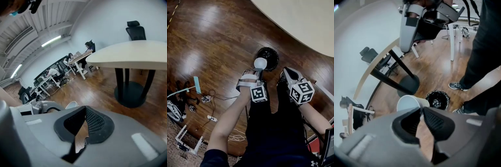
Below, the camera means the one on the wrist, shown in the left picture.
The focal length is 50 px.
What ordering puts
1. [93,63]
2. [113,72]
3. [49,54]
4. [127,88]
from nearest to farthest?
[93,63], [127,88], [113,72], [49,54]

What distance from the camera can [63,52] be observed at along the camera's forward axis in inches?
112.29

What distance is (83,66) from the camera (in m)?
1.687

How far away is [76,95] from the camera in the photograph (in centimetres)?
115.2

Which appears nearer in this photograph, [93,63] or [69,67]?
[93,63]

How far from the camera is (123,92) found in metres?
0.642

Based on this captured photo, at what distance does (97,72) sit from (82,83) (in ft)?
1.986

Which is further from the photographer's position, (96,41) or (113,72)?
(96,41)

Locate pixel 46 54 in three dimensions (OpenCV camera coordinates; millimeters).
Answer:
(-2329, -1788, 2436)

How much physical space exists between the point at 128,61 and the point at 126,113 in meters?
0.685

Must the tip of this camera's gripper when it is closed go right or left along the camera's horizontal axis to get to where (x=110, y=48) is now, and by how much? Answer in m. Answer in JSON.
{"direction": "right", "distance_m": 0.246}

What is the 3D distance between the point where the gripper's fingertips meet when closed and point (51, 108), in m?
0.131

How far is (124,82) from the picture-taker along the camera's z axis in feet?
2.486

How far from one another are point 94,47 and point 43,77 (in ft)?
7.182

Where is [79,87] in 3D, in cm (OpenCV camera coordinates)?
(-9.5, 9.4, 135.2)

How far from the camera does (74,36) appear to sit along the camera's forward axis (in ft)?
6.739

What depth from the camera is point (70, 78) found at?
86.97 inches

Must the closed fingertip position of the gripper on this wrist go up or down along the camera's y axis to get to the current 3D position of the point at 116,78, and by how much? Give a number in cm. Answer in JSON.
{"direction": "up", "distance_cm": 10.2}

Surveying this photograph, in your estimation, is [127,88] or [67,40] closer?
[127,88]

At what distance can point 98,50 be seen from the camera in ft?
5.639

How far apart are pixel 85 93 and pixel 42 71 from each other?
3375 millimetres

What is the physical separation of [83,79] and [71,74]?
128.7 centimetres

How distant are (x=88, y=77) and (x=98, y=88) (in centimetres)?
65.1

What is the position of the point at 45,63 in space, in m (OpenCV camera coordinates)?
(-2.448, -1.253, 2.639)

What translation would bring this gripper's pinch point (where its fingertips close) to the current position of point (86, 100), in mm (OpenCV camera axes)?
(57, 272, 788)

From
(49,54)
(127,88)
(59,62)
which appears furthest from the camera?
(59,62)

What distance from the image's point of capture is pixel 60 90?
1808mm
